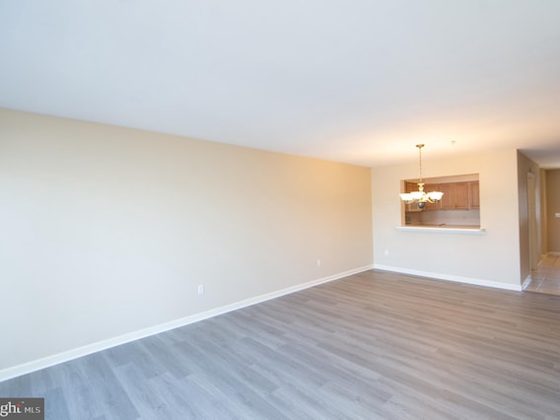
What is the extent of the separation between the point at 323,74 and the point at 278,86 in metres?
0.39

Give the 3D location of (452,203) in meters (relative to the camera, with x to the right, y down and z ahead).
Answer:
(4.10, -0.15, 6.72)

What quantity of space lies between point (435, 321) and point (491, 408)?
1.63 meters

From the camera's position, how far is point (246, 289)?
14.7 feet

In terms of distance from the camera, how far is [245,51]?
1.82m

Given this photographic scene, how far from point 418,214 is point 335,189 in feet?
10.5

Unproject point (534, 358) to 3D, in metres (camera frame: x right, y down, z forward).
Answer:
(2.40, 1.39, 2.62)

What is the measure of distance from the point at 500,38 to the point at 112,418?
3571 millimetres

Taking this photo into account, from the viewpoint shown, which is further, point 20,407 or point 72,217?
point 72,217

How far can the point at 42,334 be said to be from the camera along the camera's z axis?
2899 mm

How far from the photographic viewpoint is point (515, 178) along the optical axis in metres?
4.68

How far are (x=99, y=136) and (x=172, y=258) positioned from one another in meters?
1.61

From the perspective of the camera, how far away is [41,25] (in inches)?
61.6

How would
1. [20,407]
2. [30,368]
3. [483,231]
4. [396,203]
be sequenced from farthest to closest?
[396,203]
[483,231]
[30,368]
[20,407]

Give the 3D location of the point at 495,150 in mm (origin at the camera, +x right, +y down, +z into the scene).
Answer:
(3672, -1013, 4776)

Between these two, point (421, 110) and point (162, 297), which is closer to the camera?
point (421, 110)

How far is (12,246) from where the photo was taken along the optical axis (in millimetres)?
2778

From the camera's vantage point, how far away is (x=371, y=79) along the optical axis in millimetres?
2170

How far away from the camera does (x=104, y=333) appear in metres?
3.23

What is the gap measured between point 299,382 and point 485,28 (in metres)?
2.80

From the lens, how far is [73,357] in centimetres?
303

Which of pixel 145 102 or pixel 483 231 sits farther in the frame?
pixel 483 231

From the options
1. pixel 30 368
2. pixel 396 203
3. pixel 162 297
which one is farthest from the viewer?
pixel 396 203
